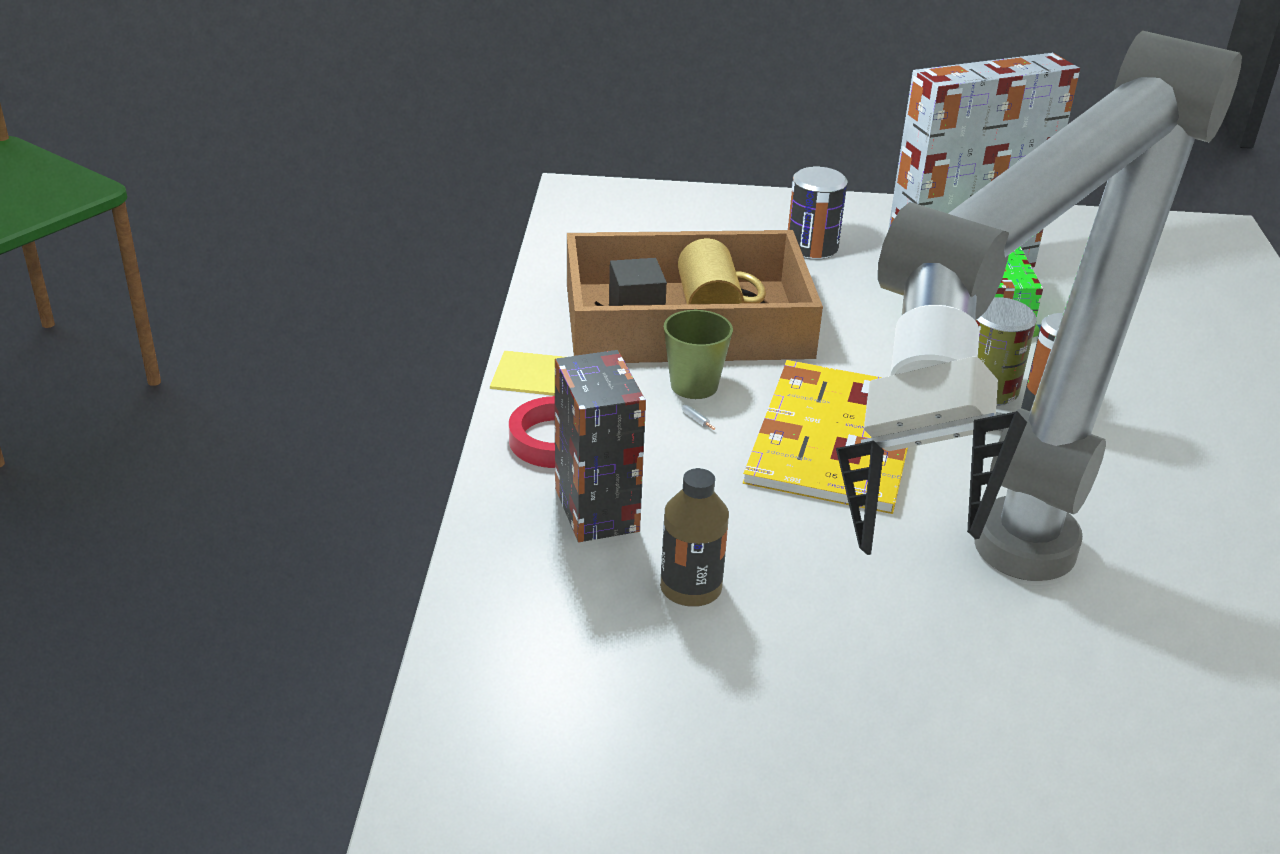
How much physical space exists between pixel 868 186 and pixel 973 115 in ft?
7.327

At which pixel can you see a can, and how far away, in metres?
(817,211), 1.866 metres

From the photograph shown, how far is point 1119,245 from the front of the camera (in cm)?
125.0

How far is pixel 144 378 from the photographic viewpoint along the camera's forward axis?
3.006 meters

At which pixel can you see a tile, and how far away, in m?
(525, 373), 1.646 m

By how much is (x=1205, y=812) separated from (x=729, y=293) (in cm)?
87.8

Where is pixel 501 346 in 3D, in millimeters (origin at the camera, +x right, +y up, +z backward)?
(-172, 100, -1701)

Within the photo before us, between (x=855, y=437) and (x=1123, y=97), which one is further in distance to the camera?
(x=855, y=437)

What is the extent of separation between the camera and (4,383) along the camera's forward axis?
2.972m

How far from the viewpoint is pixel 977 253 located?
1.128m

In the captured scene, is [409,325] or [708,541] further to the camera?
[409,325]

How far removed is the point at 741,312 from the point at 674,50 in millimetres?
3323

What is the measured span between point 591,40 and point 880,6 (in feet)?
3.888

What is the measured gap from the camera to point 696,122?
426.0 cm

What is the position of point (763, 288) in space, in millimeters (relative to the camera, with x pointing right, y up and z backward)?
(159, 178, -1765)

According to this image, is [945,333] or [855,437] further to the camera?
[855,437]

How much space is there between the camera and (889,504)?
57.25 inches

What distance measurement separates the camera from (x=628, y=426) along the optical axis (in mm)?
1335

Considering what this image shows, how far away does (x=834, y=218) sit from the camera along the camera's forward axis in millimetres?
1879
